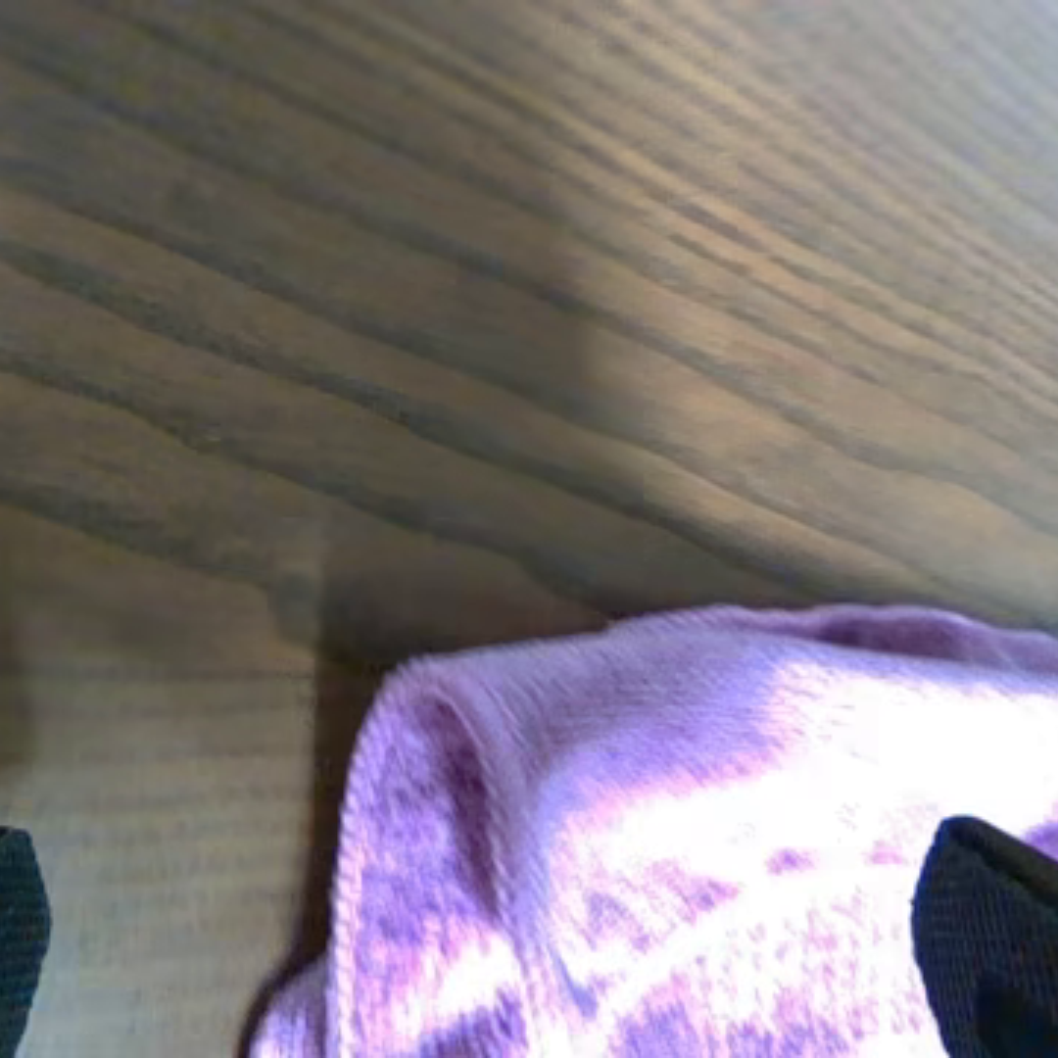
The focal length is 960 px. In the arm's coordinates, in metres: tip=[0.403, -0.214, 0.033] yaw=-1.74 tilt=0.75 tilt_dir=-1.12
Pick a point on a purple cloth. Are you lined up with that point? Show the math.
Purple cloth: at (648, 797)
Where the gripper would land if lowered straight down: (261, 763)
Error right in the picture ~ 0.051 m
Error up in the picture ~ -0.009 m
Picture right, in the arm's axes = (cos(yaw), sin(yaw)) = (cos(-1.74), sin(-1.74)) = (-0.168, -0.986)
Picture up, in the arm's axes = (-sin(yaw), cos(yaw)) = (0.986, -0.168)
Move = error right * picture right + error up * picture up = 0.051 * (-0.168, -0.986) + (-0.009) * (0.986, -0.168) = (-0.017, -0.049) m
Target = tip + move = (0.403, -0.214) + (-0.017, -0.049) = (0.386, -0.263) m
Distance to move = sqrt((-0.017)**2 + (-0.049)**2) = 0.052 m
Lined up (within 0.02 m)? 0.052 >= 0.02, so no
